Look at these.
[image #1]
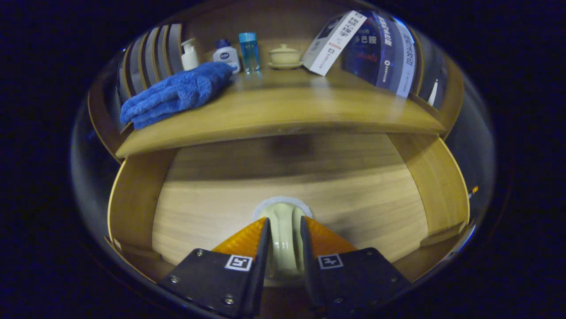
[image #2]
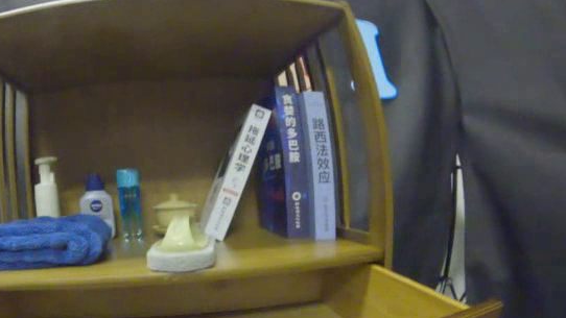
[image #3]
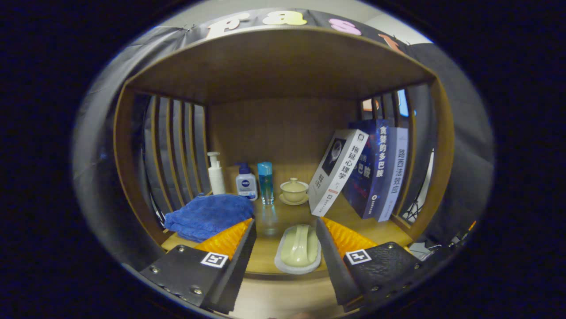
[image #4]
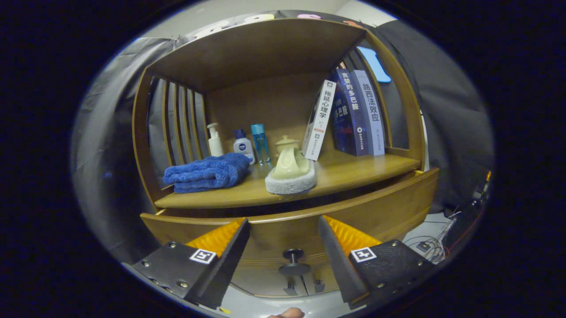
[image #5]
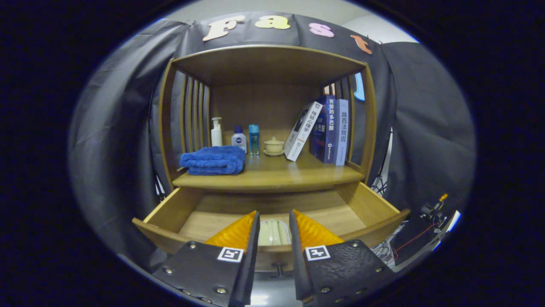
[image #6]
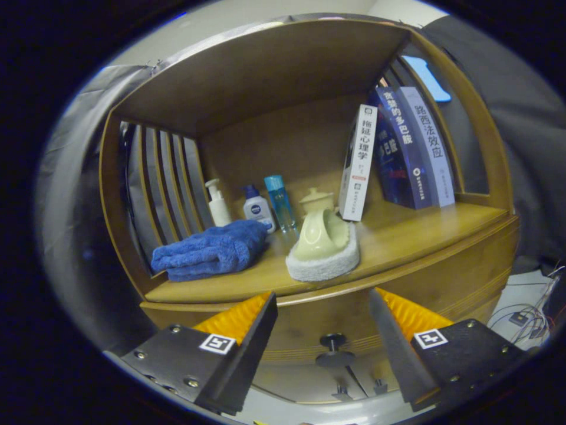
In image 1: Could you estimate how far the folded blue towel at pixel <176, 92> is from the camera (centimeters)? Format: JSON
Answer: {"estimate_cm": 10.9}
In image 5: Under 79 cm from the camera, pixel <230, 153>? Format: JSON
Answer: {"estimate": true}
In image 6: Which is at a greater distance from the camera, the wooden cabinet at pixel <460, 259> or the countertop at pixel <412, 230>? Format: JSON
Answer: {"estimate": "countertop"}
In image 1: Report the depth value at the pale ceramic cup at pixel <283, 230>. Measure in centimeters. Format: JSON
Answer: {"estimate_cm": 12.2}
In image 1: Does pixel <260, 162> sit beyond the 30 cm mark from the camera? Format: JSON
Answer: {"estimate": false}
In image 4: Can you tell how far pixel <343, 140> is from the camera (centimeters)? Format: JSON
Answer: {"estimate_cm": 39.1}
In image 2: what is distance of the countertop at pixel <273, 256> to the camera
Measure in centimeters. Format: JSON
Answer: {"estimate_cm": 39.5}
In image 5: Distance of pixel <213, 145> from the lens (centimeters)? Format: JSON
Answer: {"estimate_cm": 54.2}
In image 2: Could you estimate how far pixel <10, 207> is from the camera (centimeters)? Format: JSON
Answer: {"estimate_cm": 44.4}
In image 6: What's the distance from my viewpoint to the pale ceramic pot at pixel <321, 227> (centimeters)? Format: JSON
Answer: {"estimate_cm": 17.8}
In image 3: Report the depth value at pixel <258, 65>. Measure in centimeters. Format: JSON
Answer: {"estimate_cm": 19.1}
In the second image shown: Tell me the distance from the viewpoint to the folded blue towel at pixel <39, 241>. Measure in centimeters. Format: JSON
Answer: {"estimate_cm": 30.9}
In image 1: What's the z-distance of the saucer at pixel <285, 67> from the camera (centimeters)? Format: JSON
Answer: {"estimate_cm": 24.6}
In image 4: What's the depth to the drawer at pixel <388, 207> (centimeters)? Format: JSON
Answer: {"estimate_cm": 14.6}
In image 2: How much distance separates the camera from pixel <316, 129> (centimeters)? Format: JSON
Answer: {"estimate_cm": 52.1}
